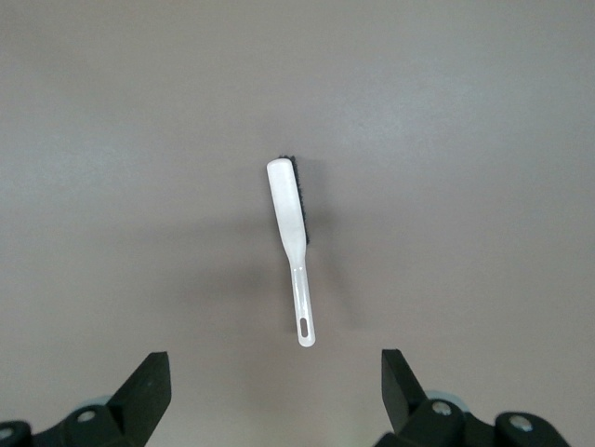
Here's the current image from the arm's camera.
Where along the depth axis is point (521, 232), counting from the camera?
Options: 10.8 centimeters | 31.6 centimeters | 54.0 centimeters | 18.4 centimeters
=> 54.0 centimeters
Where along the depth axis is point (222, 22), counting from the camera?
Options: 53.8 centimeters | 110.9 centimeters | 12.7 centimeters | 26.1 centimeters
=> 53.8 centimeters
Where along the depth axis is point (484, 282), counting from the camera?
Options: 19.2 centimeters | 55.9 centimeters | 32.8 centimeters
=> 55.9 centimeters
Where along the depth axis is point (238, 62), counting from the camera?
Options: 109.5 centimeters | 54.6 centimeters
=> 54.6 centimeters
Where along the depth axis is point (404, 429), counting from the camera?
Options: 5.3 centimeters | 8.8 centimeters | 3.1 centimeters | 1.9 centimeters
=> 8.8 centimeters
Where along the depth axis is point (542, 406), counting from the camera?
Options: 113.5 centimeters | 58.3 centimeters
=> 58.3 centimeters
